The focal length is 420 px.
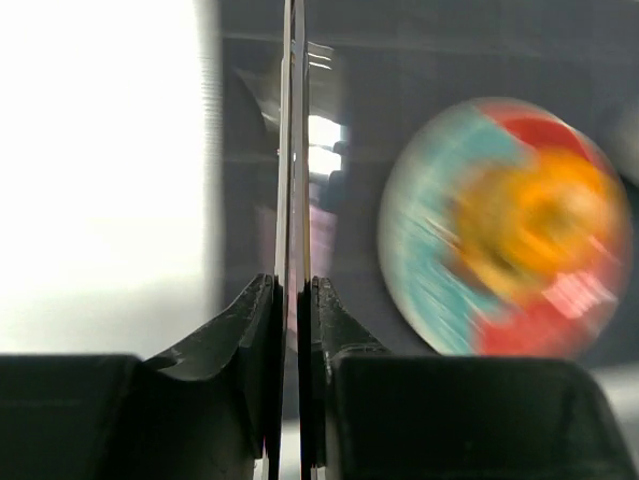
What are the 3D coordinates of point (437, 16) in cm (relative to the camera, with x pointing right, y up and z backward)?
(9.6, 18.2, -34.4)

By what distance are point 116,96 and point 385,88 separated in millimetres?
202

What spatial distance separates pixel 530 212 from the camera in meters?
0.306

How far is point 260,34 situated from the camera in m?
0.308

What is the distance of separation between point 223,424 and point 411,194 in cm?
29.2

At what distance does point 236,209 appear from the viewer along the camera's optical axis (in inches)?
12.40

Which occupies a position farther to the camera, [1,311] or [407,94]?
[407,94]

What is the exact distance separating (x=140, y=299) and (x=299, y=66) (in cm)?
21.1

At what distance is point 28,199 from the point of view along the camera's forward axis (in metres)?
0.281

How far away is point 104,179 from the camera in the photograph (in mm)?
292

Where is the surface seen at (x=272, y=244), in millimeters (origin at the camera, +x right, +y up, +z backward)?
(-36, -4, -323)

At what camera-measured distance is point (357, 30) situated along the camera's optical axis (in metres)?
0.328

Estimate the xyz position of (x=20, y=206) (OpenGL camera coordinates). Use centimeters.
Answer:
(-20.4, 2.3, -28.1)

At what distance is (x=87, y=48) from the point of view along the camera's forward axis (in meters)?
0.281

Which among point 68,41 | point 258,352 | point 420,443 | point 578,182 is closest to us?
point 420,443

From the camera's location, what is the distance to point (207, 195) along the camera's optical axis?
0.310 meters

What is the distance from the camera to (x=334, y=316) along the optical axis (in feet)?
0.339

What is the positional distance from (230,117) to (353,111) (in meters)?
0.096

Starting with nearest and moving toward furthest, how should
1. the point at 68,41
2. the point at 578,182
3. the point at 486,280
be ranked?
the point at 68,41, the point at 578,182, the point at 486,280

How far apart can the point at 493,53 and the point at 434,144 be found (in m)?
0.101

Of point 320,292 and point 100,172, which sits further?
point 100,172

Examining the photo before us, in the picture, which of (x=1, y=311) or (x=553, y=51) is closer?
(x=1, y=311)

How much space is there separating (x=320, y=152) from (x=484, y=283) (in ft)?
0.554
